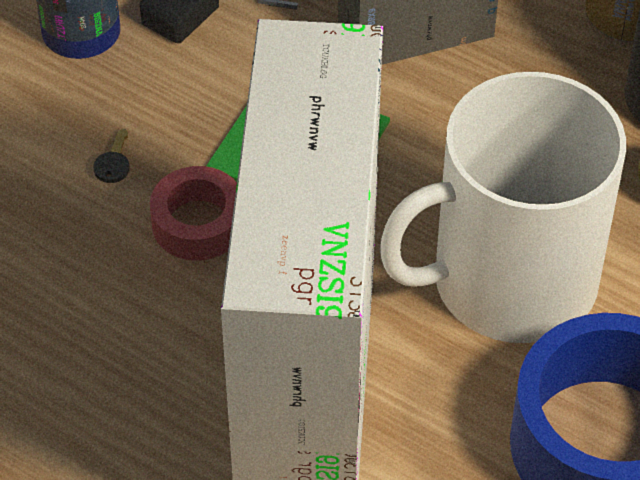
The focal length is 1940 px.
- Which is farther out, the box seen at x=303, y=252 or the key seen at x=113, y=161?
- Of the two, the box seen at x=303, y=252 and the key seen at x=113, y=161, the farther is the key.
- Determine the distance from the key seen at x=113, y=161 to the mug seen at x=504, y=241. Report lengths in mm.
- The segment joining the key seen at x=113, y=161 and the mug seen at x=504, y=241 has a length of 251 mm.
- i need the depth for the mug seen at x=504, y=241
Report lengths in mm.
- The mug seen at x=504, y=241 appears at a camera distance of 955 mm.
- What depth would a depth sensor at the camera report for the spot at pixel x=621, y=33 in mm?
- The distance between the lens and the spot at pixel x=621, y=33 is 1140 mm.
- How far away from the viewer does the spot at pixel x=406, y=269 sit in mm?
- The depth at the spot at pixel x=406, y=269 is 998 mm.
- Could you work out the distance between the spot at pixel x=406, y=269 and the box seen at x=303, y=252 in mm?
- The 3D distance between the spot at pixel x=406, y=269 and the box seen at x=303, y=252 comes to 194 mm.
